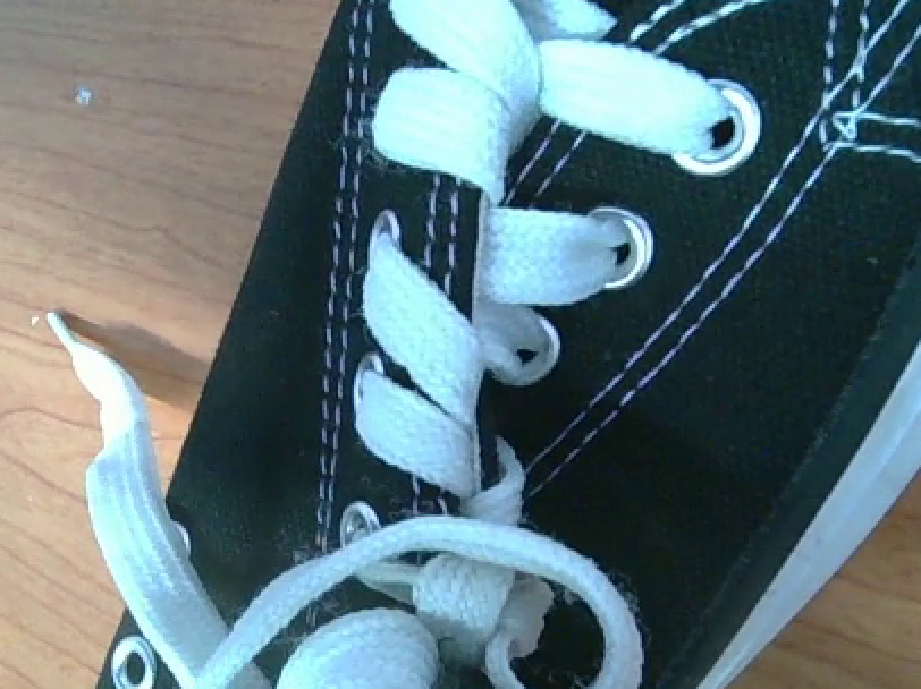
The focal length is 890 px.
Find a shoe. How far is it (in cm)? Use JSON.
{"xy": [683, 173], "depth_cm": 9.3}
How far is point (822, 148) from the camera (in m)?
0.09
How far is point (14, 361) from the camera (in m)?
0.20
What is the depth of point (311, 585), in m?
0.09
